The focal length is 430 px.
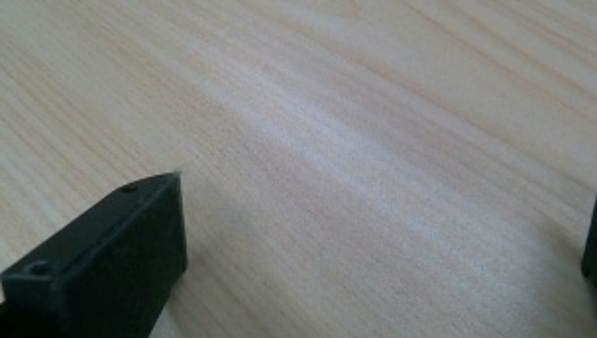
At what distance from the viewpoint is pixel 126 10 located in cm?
14.1

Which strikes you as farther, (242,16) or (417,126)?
(242,16)

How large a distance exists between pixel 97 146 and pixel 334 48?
2.81 inches

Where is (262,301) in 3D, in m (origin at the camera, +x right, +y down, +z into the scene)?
(-0.008, 0.029, 0.096)

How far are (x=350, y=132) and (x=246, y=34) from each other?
0.155 feet

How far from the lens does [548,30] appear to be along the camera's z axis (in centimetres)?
12.3

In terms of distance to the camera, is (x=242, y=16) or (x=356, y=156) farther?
(x=242, y=16)

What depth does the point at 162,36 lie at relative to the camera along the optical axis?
0.135 metres

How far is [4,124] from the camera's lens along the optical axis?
0.409 feet

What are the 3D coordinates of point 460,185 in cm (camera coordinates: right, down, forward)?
(4.1, 0.4, 10.4)

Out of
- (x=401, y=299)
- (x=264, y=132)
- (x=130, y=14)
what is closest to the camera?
(x=401, y=299)

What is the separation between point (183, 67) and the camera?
0.421ft

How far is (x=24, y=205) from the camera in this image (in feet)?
0.370

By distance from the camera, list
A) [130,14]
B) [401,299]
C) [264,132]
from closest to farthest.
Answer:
[401,299] → [264,132] → [130,14]

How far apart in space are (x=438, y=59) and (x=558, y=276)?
66 millimetres

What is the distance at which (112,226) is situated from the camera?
0.219ft

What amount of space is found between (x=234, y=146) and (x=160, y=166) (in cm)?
2.0

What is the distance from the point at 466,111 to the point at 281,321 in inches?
2.85

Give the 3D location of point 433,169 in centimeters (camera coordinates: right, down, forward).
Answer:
(3.4, 0.0, 10.6)

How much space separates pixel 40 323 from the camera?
0.056 m

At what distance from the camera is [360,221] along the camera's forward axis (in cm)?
10.2

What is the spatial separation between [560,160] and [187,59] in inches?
4.25

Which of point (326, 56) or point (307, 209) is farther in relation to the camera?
point (326, 56)
